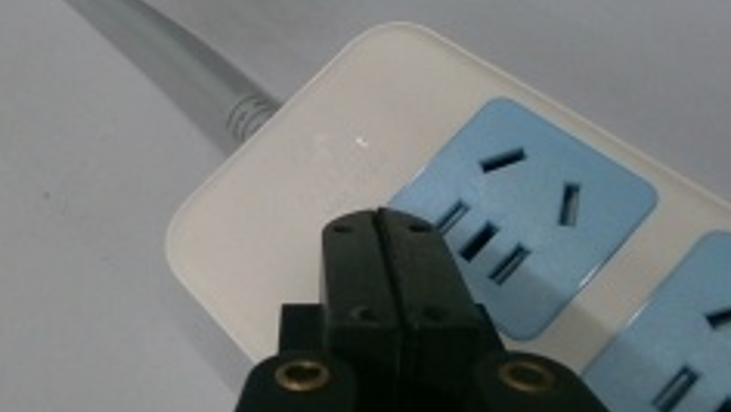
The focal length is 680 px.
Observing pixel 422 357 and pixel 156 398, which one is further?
pixel 156 398

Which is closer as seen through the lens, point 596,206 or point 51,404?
point 596,206

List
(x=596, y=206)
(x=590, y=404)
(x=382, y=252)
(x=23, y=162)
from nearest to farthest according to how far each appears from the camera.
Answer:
(x=590, y=404) → (x=382, y=252) → (x=596, y=206) → (x=23, y=162)

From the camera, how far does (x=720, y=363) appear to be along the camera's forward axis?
97 mm

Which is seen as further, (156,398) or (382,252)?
(156,398)

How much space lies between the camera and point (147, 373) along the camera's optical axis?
144 mm

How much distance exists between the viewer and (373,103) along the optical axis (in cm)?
13.0

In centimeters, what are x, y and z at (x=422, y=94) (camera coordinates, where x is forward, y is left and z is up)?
(12.9, -1.0, 2.1)

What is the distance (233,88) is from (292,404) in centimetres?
12.3

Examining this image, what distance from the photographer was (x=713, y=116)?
0.481 ft

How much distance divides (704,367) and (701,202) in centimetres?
2.6

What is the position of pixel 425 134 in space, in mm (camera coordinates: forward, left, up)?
(125, -11, 13)

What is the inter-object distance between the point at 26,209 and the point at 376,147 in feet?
0.347

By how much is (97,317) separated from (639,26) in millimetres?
143

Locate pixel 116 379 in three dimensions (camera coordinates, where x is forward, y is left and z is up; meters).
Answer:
(0.145, 0.056, -0.039)

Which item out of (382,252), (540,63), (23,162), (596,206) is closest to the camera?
(382,252)

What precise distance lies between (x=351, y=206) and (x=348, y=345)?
0.051 meters

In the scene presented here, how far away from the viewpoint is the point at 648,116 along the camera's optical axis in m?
0.150

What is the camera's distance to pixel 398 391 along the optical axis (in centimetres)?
7.3

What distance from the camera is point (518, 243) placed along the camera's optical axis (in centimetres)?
11.2

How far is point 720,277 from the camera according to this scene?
10.3cm

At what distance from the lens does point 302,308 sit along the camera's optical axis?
0.091 m

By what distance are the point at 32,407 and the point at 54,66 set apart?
0.103 meters
